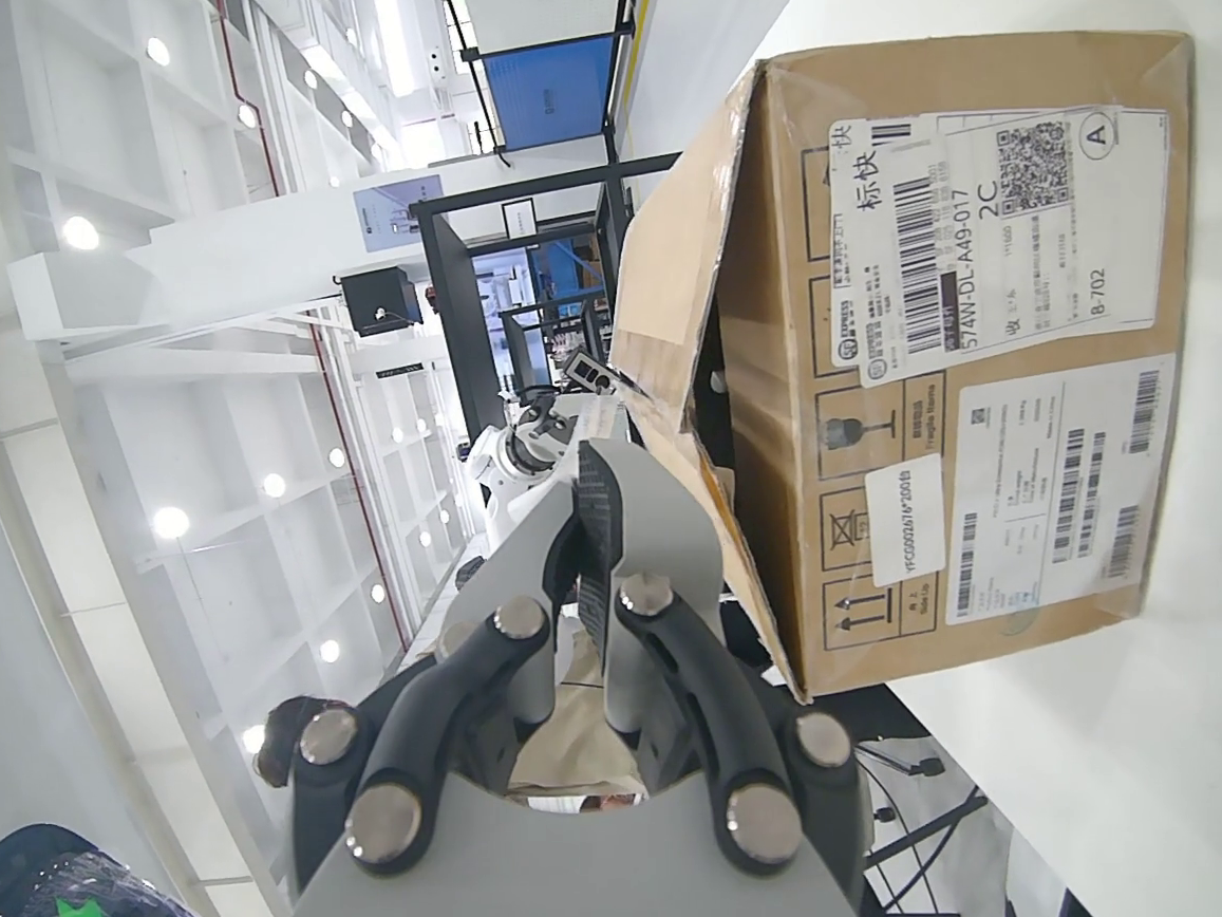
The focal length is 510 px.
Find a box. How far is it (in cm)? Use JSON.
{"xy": [995, 371], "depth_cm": 17.8}
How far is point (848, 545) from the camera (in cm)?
19.5
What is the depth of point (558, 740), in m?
0.919
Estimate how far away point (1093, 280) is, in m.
0.171
